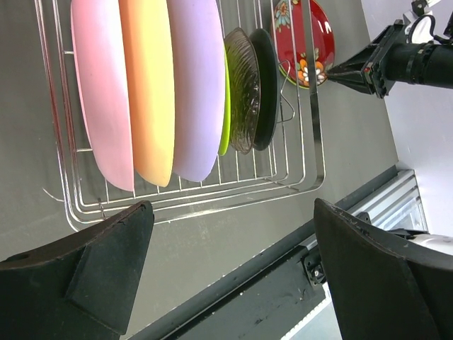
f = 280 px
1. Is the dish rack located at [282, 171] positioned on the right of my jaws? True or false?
True
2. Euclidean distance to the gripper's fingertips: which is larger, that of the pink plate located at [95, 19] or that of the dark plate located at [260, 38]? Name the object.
The dark plate
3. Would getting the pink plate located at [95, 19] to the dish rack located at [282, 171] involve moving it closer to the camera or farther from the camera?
Farther
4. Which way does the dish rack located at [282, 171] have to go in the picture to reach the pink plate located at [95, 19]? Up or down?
Up
